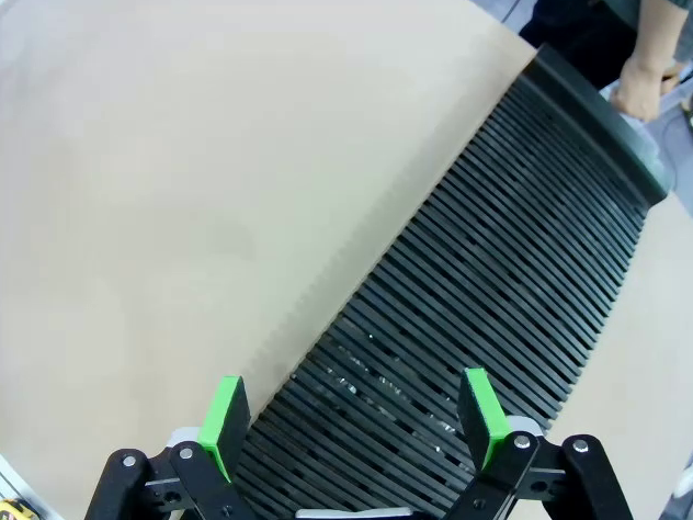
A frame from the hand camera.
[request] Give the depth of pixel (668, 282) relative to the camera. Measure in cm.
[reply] Looks like 31.0 centimeters.
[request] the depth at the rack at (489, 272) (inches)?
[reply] Around 10.1 inches.
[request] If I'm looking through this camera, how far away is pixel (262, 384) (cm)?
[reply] I'd say 24.7 centimeters.
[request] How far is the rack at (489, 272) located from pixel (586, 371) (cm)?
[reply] Around 13.0 centimeters.
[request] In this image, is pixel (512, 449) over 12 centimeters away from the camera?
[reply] no
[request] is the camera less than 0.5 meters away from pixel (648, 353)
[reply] yes
